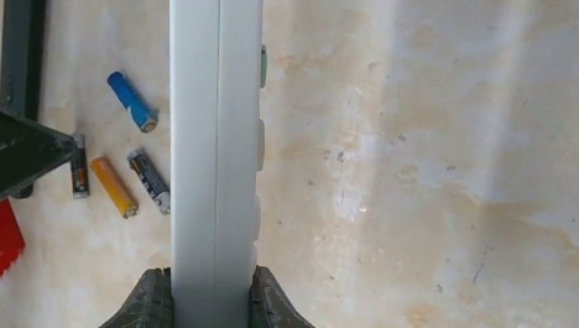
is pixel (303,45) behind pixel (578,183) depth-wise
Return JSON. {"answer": true}
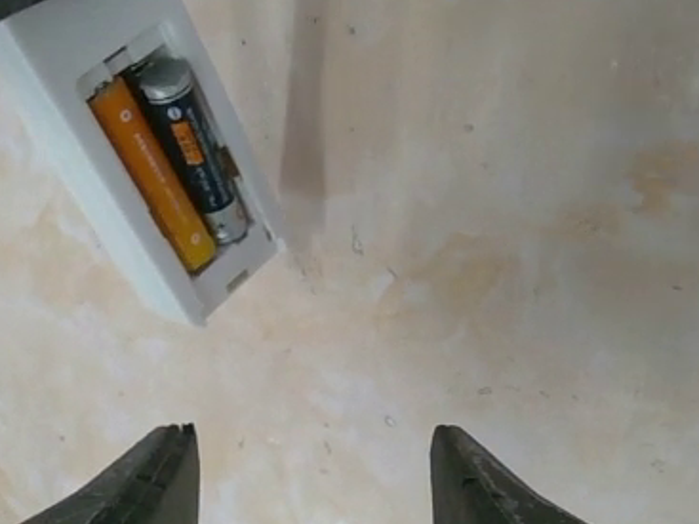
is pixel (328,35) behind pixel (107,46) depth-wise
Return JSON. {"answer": true}
